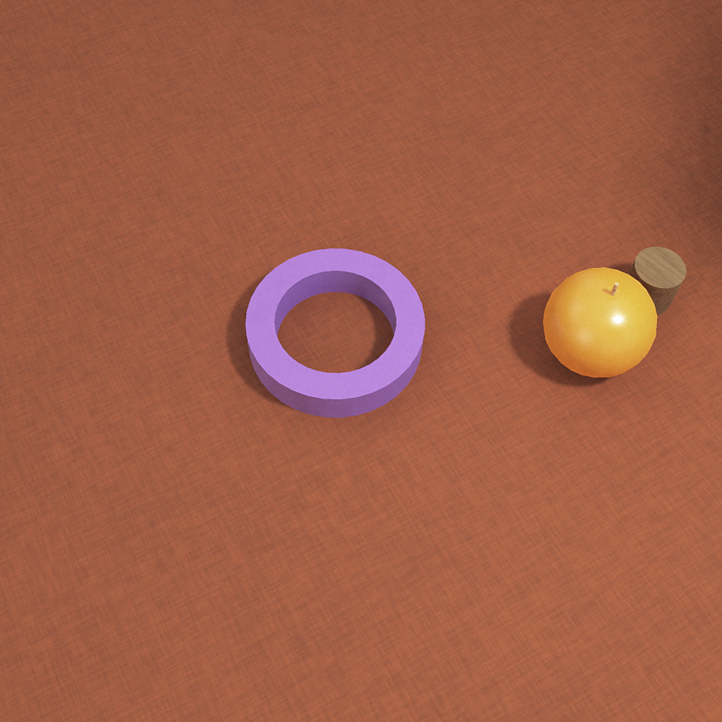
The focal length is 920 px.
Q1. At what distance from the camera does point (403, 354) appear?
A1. 56.5 cm.

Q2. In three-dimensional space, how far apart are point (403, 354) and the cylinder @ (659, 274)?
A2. 17.4 cm.

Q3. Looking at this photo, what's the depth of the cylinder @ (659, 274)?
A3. 58.9 cm.

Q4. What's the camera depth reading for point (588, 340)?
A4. 54.2 cm.

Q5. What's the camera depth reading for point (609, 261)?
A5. 63.3 cm.

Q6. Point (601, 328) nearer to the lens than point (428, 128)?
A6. Yep.

